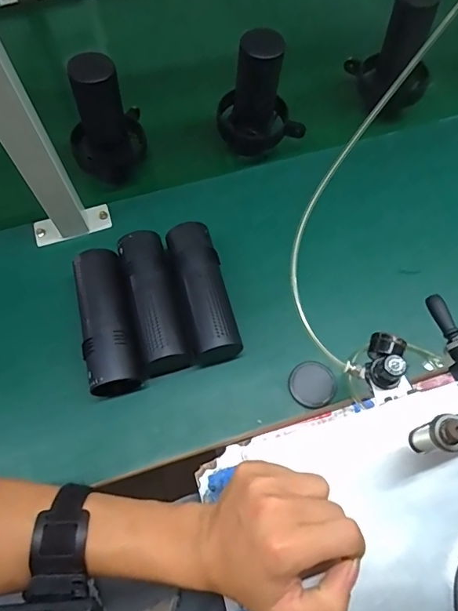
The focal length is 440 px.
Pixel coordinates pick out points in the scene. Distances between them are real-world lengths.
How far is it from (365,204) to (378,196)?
0.023 metres

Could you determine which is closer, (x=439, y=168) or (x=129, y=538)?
(x=129, y=538)

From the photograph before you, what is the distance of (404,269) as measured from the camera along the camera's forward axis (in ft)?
1.821

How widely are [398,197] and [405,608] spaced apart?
1.482 feet

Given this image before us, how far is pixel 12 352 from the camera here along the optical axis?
49.5cm

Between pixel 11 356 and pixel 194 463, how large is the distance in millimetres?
240

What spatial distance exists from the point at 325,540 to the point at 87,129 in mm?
553

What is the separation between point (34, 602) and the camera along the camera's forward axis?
0.932ft

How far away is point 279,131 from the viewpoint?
1.989ft

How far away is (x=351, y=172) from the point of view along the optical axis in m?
0.552

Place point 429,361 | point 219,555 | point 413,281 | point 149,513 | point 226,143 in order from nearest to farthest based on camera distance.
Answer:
1. point 219,555
2. point 149,513
3. point 429,361
4. point 413,281
5. point 226,143

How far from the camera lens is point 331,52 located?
120.3 centimetres

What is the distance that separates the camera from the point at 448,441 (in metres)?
0.279

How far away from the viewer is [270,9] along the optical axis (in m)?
1.092

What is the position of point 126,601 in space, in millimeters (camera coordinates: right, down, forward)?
(-97, 281, 419)

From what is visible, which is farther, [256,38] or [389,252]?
[389,252]

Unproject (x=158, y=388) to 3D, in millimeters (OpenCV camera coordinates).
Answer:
(-81, 95, 500)

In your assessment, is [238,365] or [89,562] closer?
[89,562]

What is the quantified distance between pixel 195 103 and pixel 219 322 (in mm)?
452

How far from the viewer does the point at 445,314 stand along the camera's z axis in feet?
1.449

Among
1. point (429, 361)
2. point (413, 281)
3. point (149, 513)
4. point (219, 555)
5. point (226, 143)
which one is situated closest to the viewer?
point (219, 555)

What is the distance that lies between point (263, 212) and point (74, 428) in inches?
13.85

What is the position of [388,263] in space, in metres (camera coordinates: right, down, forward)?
(0.203, -0.053, 0.555)
